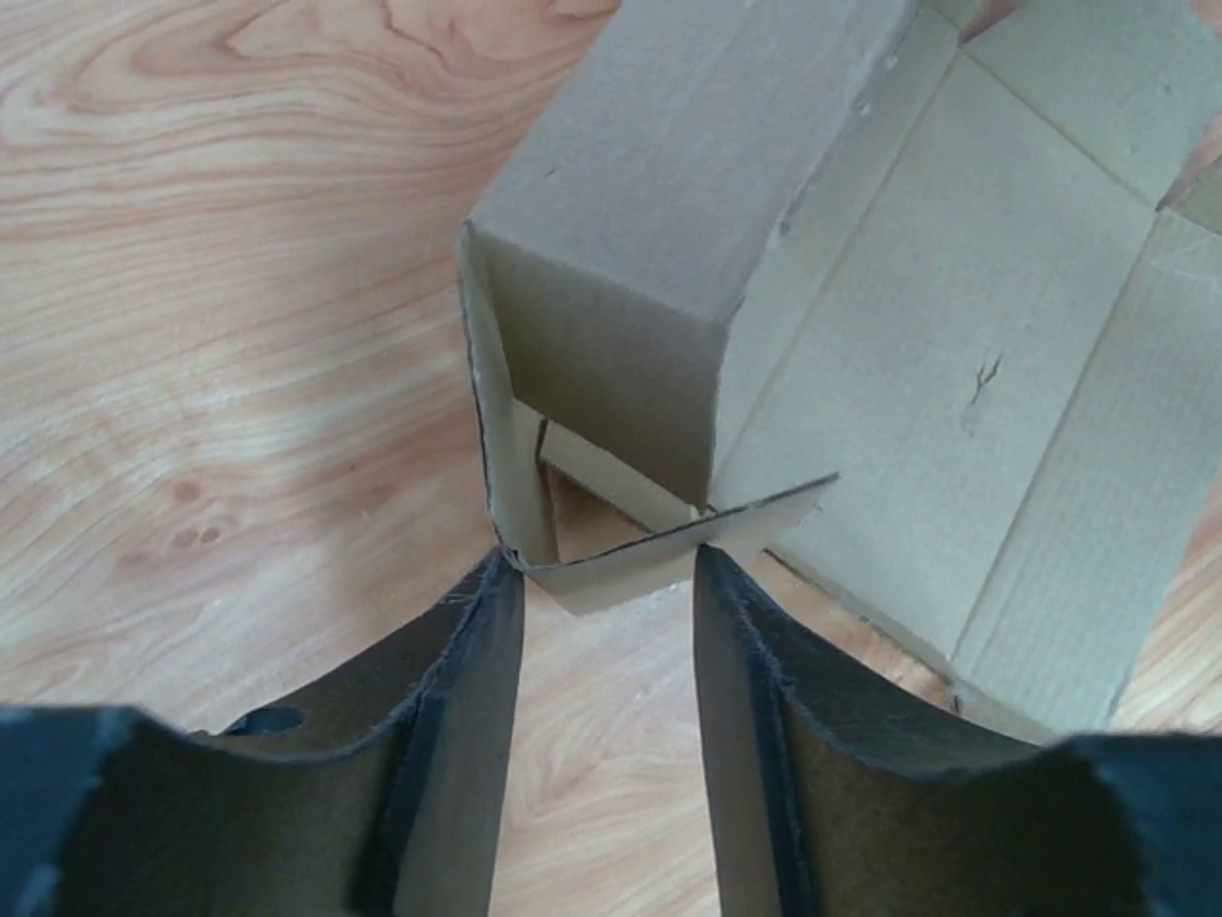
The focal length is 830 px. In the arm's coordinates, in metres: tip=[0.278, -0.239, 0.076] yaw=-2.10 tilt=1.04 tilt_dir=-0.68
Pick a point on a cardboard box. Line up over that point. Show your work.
Cardboard box: pixel (860, 314)
Spot straight below the gripper: (547, 565)
Error right in the picture ≈ 0.093 m
Error up in the picture ≈ 0.075 m
Picture right, in the arm's axes = (cos(yaw), sin(yaw)) = (cos(-2.10), sin(-2.10)) = (-0.505, -0.863)
Picture up, in the arm's axes = (-sin(yaw), cos(yaw)) = (0.863, -0.505)
Move = error right * picture right + error up * picture up = 0.093 * (-0.505, -0.863) + 0.075 * (0.863, -0.505) = (0.018, -0.118) m
Target = tip + move = (0.278, -0.239) + (0.018, -0.118) = (0.296, -0.357) m
Distance to move = sqrt(0.018^2 + (-0.118)^2) = 0.119 m
Lined up before the move (within 0.02 m)? 0.119 >= 0.02, so no
